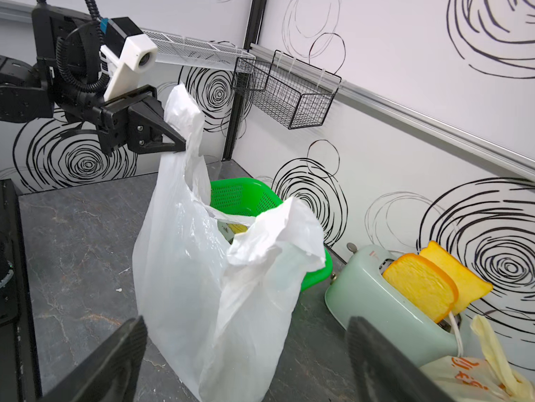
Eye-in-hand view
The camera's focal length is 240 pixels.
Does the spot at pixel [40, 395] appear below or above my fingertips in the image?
below
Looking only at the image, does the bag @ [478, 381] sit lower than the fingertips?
yep
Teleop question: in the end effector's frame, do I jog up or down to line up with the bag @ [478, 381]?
down
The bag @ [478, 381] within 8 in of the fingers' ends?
nope
